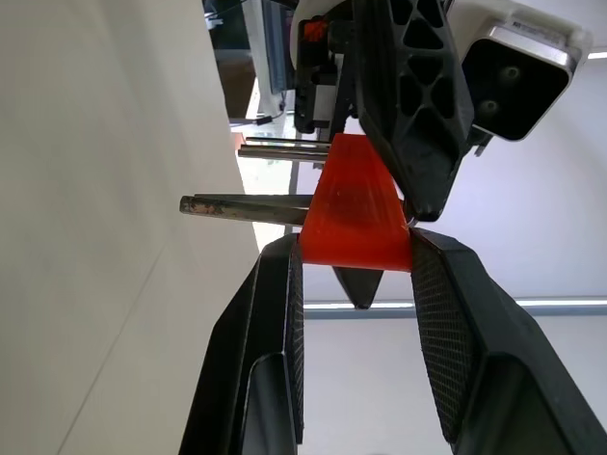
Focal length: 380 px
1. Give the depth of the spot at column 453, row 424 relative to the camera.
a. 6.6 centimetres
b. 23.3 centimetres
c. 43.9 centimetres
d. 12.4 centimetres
a. 6.6 centimetres
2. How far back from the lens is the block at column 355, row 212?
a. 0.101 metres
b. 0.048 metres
a. 0.101 metres
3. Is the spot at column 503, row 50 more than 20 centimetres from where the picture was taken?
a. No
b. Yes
a. No
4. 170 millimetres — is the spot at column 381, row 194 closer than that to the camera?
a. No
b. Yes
b. Yes
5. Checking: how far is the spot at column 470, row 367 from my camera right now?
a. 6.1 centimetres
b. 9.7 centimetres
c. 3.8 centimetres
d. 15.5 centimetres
a. 6.1 centimetres
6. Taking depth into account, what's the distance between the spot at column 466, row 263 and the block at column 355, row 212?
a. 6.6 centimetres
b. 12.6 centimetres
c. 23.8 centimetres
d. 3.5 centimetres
d. 3.5 centimetres
